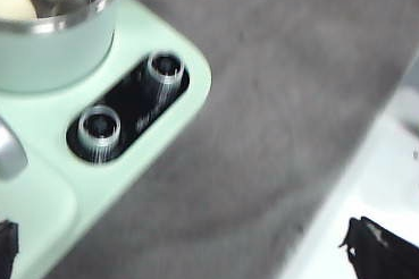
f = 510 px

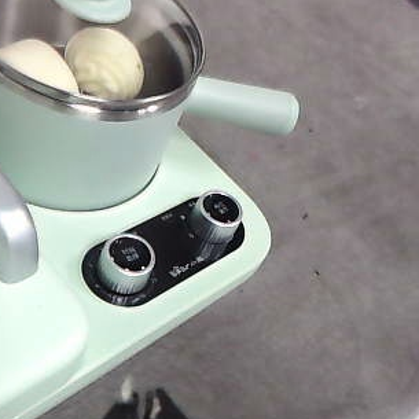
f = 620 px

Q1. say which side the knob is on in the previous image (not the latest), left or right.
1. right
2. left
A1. 2

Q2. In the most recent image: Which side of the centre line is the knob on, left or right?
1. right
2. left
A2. 2

